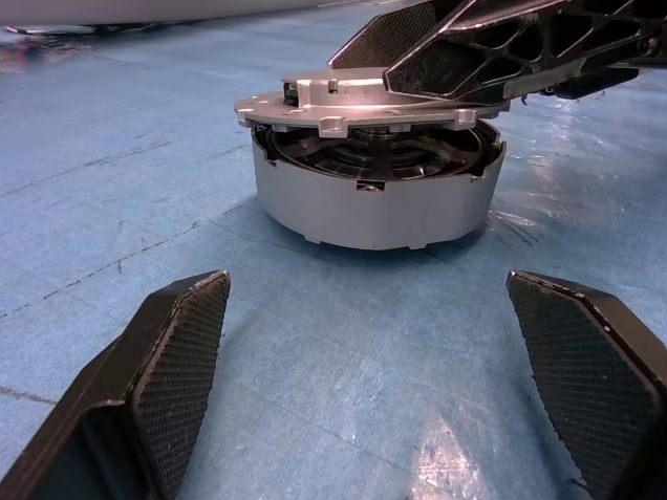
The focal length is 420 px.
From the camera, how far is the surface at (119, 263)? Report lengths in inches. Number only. 5.6
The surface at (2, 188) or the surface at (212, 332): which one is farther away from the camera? surface at (2, 188)
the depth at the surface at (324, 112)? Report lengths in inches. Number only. 4.5
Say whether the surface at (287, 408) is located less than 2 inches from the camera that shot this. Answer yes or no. No.
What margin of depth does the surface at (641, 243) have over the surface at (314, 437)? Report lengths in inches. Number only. 2.5
